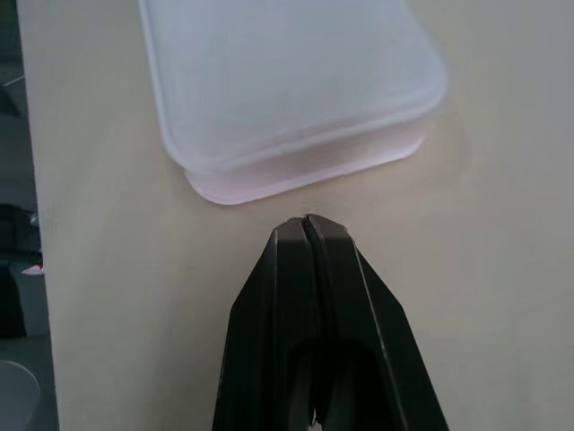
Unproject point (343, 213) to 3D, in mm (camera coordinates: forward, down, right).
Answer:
(114, -1, 20)

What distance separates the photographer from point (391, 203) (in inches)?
4.48

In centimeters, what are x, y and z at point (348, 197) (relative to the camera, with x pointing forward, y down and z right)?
(11.6, -0.6, 2.2)

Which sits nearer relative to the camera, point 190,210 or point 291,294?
point 291,294

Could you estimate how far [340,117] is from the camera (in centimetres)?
10.0

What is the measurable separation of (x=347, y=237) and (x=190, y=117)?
63mm

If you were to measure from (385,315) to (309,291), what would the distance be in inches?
0.52

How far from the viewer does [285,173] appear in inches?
4.32

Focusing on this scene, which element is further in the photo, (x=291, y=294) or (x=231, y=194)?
(x=231, y=194)

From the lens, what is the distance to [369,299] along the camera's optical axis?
61mm

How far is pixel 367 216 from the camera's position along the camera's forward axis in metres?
0.113

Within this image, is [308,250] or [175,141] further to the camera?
[175,141]

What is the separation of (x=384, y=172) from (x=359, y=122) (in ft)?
0.086

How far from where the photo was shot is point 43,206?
128 mm

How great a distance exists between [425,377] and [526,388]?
2.35 inches

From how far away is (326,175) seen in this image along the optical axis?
11.7 centimetres

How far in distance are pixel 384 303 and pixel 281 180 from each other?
0.060 meters

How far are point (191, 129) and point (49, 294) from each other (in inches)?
2.74

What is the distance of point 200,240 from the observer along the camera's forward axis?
115 mm

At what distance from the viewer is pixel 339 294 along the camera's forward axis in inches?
2.38

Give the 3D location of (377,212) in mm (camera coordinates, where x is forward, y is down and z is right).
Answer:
(113, -1, 30)
